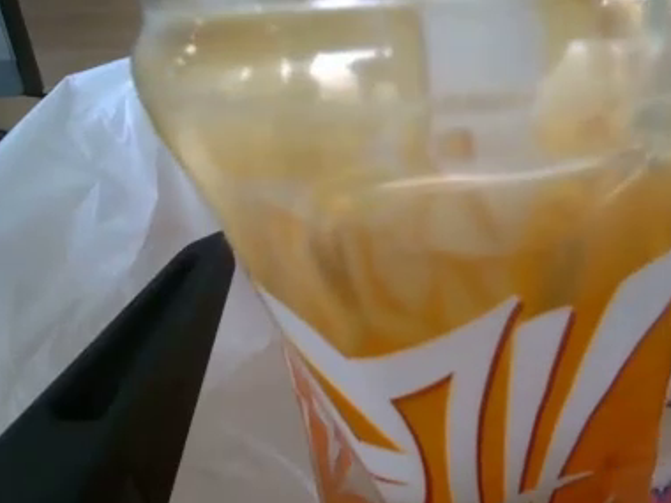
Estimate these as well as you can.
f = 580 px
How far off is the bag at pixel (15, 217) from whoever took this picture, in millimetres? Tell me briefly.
Roughly 122 mm from the viewpoint.
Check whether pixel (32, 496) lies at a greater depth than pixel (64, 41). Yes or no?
No
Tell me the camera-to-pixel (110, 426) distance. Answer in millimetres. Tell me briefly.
I'd say 77 mm.
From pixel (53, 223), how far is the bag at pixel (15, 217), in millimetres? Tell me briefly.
Approximately 7 mm.
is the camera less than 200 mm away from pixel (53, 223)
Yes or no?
Yes
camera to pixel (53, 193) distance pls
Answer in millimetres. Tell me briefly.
127 mm.
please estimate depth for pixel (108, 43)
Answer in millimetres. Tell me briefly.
It's 372 mm away.
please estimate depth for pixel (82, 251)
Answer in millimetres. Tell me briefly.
It's 132 mm away.
